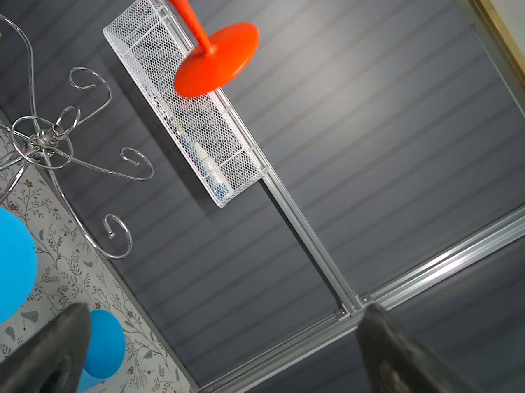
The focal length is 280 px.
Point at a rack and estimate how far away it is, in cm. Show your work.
Location: (145, 36)
Opposite edges: (127, 8), (245, 188)
Apparent span = sqrt((245 - 127)**2 + (188 - 8)**2) = 215 px
Actual span ~ 38.3 cm
Distance from the camera = focal length * actual span / apparent span = 280 * 38.3 / 215 = 49.9 cm
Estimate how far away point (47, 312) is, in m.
0.51
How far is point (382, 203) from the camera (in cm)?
61.7
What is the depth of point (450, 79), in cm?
56.4
